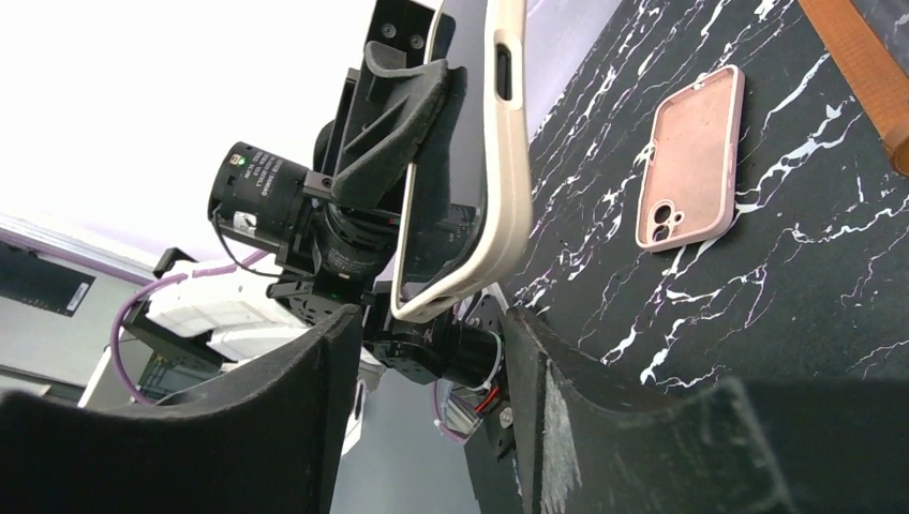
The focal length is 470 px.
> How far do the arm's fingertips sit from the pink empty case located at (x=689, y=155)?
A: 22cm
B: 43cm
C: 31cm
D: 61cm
C: 31cm
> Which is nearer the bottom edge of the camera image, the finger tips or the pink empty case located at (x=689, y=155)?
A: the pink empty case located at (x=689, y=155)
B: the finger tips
B: the finger tips
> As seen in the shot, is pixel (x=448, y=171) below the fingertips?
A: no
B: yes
A: no
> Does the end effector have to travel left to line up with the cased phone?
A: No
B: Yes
A: No
